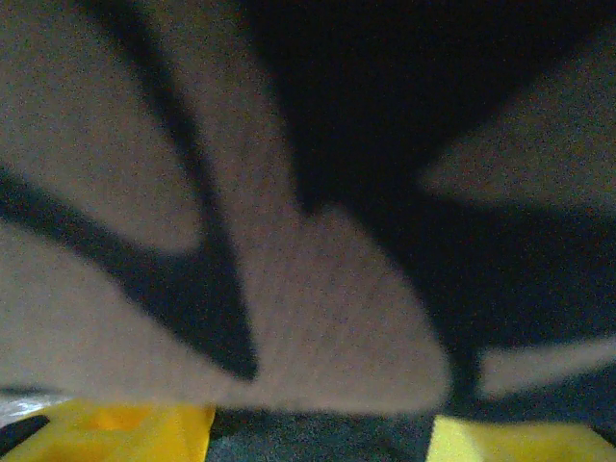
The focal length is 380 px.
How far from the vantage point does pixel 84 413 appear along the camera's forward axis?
6.7cm

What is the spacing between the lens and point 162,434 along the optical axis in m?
0.063

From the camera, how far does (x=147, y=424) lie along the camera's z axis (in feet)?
0.206

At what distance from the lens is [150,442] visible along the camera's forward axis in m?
0.059

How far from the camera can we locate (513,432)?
0.057 meters

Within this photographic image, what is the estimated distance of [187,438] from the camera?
75mm

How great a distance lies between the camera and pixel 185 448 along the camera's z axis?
0.240 ft

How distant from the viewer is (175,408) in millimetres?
68

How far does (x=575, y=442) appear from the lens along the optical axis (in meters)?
0.056
